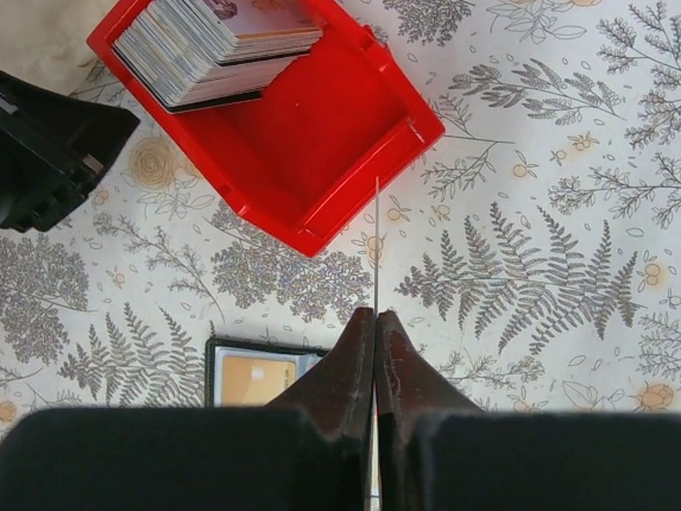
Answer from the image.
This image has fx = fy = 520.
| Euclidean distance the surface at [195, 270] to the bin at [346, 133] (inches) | 6.0 |
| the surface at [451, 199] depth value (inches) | 13.5 |
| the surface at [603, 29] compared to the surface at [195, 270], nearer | surface at [603, 29] |
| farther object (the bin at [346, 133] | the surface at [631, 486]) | bin at [346, 133] |
